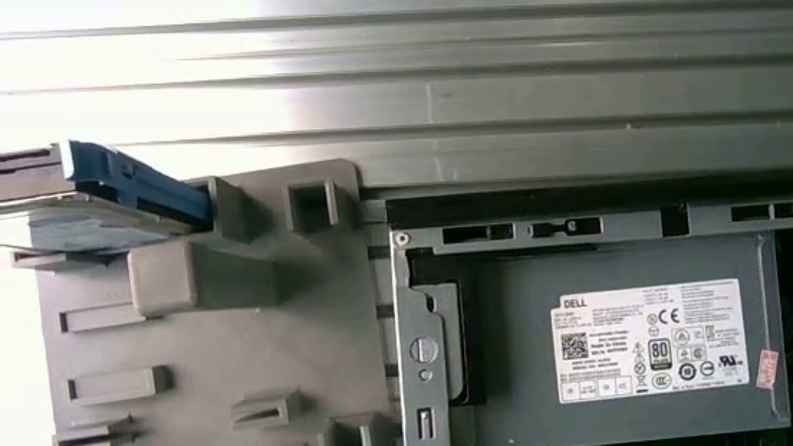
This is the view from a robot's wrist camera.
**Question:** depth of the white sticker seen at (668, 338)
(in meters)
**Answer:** Roughly 0.225m.

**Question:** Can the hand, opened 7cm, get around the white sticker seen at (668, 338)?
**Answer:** Yes

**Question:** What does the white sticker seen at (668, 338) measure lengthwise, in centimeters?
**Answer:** My estimate is 7.6cm.

